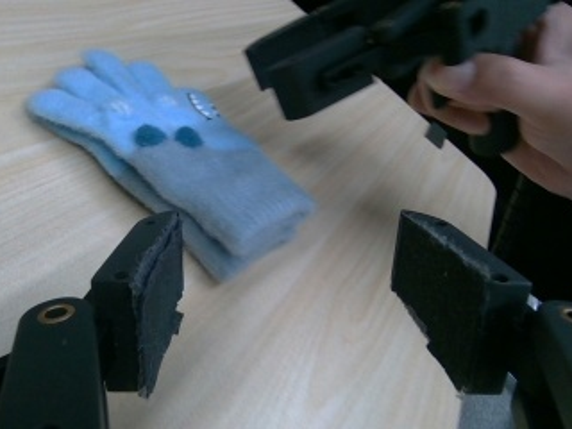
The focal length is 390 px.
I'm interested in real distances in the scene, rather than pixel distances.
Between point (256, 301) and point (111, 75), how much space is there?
13.0cm

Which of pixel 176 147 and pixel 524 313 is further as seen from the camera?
pixel 176 147

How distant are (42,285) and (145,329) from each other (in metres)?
0.084

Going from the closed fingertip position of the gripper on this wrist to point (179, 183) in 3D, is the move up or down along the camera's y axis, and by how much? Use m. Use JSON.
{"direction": "up", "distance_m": 0.020}

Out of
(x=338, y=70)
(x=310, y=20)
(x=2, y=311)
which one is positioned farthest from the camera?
(x=310, y=20)

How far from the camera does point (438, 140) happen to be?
40.6cm

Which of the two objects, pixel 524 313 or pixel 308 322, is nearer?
pixel 524 313

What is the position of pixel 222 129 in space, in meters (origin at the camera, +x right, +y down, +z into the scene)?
(-0.033, -0.044, 0.199)

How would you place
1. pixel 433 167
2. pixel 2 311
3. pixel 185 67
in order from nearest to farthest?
pixel 2 311 < pixel 185 67 < pixel 433 167

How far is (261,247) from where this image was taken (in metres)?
0.170

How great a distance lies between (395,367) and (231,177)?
121 millimetres

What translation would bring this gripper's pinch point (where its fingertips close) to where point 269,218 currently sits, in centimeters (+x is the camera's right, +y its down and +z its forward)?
(-0.9, -0.5, 5.0)

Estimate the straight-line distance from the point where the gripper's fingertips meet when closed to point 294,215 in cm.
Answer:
6.4

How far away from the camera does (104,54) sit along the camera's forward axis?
0.191m

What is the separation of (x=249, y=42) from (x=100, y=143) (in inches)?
7.90

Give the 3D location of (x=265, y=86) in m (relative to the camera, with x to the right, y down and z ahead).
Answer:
(-0.011, -0.067, 0.201)

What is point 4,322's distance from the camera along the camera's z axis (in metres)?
0.114

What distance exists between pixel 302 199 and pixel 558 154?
0.389ft

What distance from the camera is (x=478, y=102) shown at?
0.172 meters

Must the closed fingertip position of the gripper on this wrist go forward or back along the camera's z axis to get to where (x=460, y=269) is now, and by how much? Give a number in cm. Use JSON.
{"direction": "back", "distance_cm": 3.1}

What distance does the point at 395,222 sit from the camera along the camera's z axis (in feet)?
0.897

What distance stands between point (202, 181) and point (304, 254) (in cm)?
7.1

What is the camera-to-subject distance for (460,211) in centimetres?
33.7

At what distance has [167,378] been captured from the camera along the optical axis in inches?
5.18

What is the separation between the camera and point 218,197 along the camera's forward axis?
16.0 centimetres

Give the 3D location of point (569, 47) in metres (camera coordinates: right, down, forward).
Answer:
(0.125, -0.074, 0.182)

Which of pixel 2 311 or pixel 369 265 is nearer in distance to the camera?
pixel 2 311
